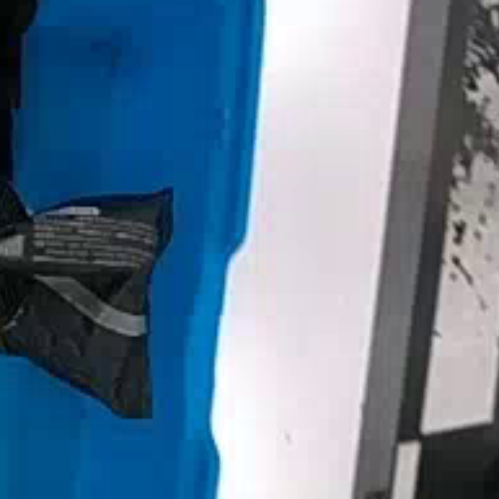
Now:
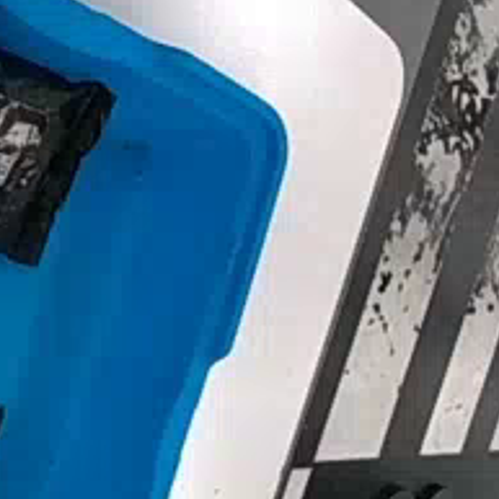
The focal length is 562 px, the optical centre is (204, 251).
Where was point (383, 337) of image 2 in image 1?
[470, 291]
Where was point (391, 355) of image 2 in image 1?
[483, 309]
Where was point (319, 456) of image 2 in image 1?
[425, 427]
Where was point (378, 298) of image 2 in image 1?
[456, 251]
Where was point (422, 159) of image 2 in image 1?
[474, 95]
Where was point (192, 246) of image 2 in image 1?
[182, 130]
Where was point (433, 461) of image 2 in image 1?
out of view
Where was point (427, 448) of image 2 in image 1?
out of view
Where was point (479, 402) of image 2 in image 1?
out of view
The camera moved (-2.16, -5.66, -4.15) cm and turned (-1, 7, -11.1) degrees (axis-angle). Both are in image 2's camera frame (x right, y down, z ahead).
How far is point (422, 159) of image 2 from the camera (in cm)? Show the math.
In image 1: (474, 95)
Lens distortion: small
Corrected for the turn = (474, 95) rotated by (1, -7, 11.1) degrees = (419, 139)
Shift in y = 139 − 159 = -20 px
Pixels from centre = 139 − 251 = -112 px
Depth = (focal length × move down − pixels from centre × move ahead) ÷ shift = (562 × (-5.66) − (-112) × (-4.15)) ÷ (-20) = (-3180.92 − 464.8) ÷ (-20) = -3645.72 ÷ (-20) = 182.3 cm
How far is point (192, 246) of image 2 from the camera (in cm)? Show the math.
In image 1: (182, 130)
Lens distortion: small
Corrected for the turn = (182, 130) rotated by (1, -7, 11.1) degrees = (138, 110)
Shift in y = 110 − 246 = -136 px
Pixels from centre = 110 − 251 = -141 px
Depth = (focal length × move down − pixels from centre × move ahead) ÷ shift = (562 × (-5.66) − (-141) × (-4.15)) ÷ (-136) = (-3180.92 − 585.15) ÷ (-136) = -3766.07 ÷ (-136) = 27.7 cm
